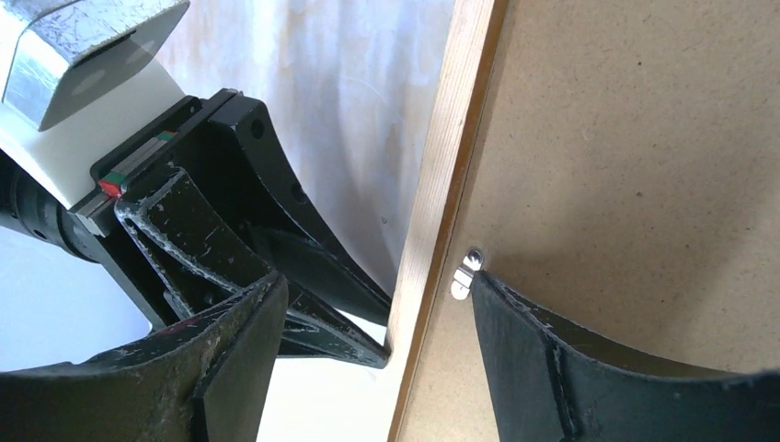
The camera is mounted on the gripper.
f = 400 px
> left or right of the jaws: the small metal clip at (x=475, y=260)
Right, I think.
